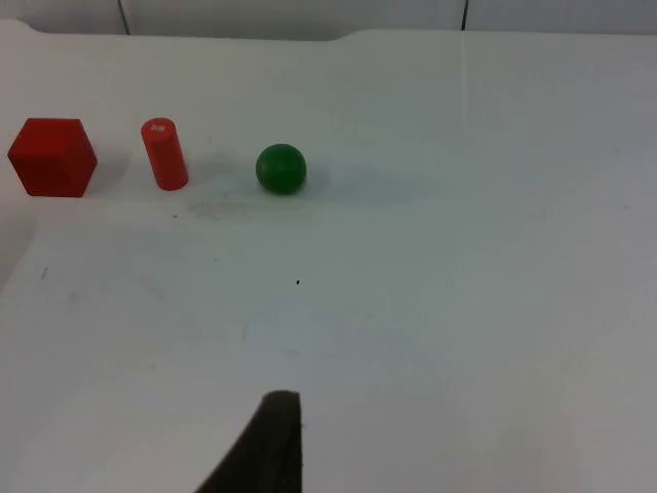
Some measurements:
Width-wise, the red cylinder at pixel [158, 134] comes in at 0.03 metres.
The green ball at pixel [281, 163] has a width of 0.04 metres.
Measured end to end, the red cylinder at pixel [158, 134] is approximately 0.06 metres.
